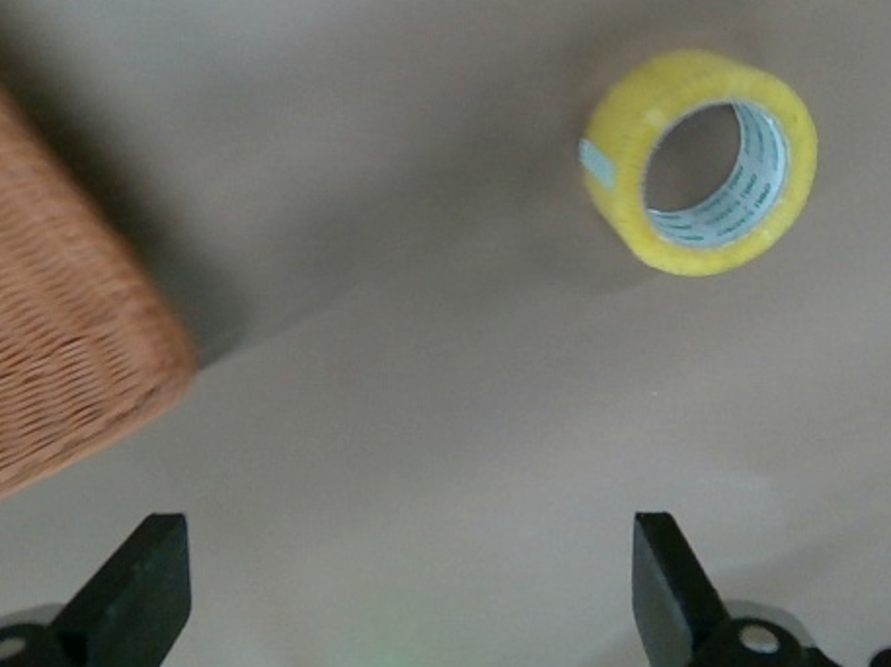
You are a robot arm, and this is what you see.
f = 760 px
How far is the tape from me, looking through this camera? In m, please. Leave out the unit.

0.415

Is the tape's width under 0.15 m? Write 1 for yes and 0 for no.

1

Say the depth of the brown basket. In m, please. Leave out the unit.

0.392

